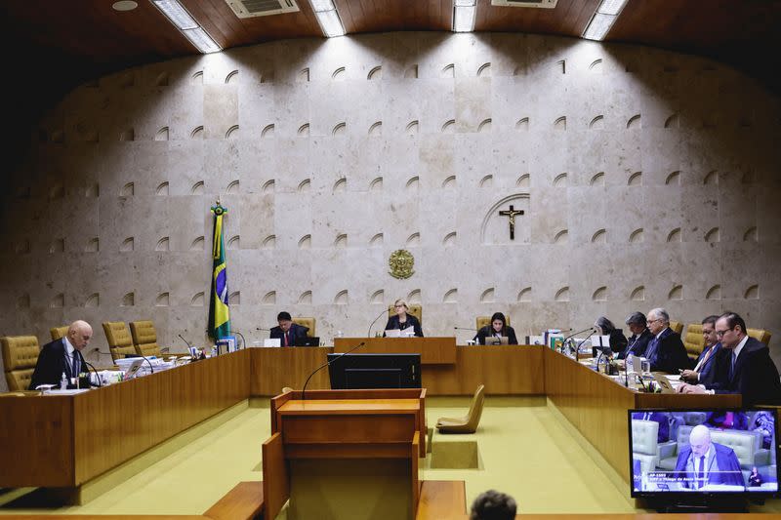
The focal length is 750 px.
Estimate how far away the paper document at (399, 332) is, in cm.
868.8
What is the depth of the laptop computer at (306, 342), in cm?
896.9
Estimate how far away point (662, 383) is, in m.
4.629
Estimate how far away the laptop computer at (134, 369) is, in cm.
578.5
